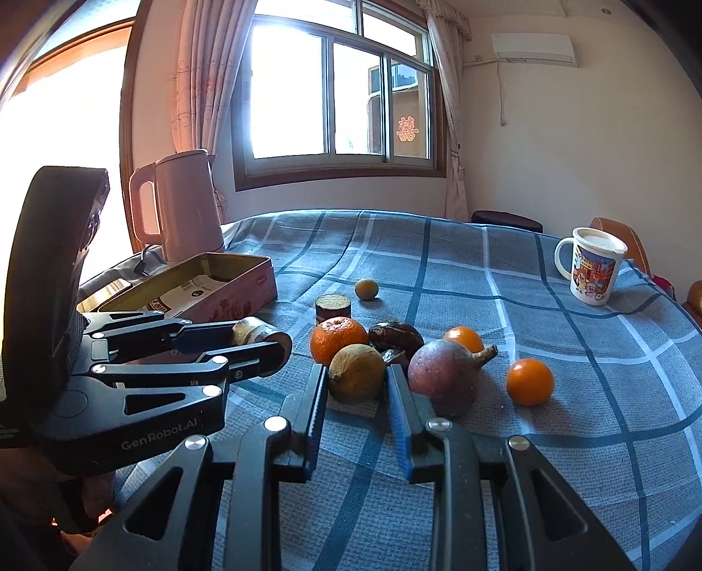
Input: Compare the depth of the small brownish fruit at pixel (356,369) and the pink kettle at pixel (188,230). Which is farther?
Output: pink kettle
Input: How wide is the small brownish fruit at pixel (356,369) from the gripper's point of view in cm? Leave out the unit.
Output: 2.5
